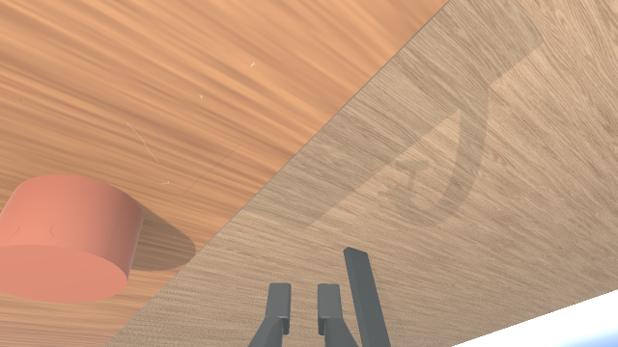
### What's the camera's distance to the cylinder located at (68,239)?
13.1 centimetres

### What's the camera's distance to the spot at (369,66)?
12.5 centimetres

### What's the camera's distance to the spot at (180,298)?
225.6 centimetres

### What's the camera's distance to the spot at (359,281)?
185.5 centimetres

### What's the camera's distance to the spot at (591,224)?
212.4 centimetres

### What's the camera's distance to the spot at (400,188)?
161.1 centimetres

### Range to the spot at (224,78)?
12.1 centimetres

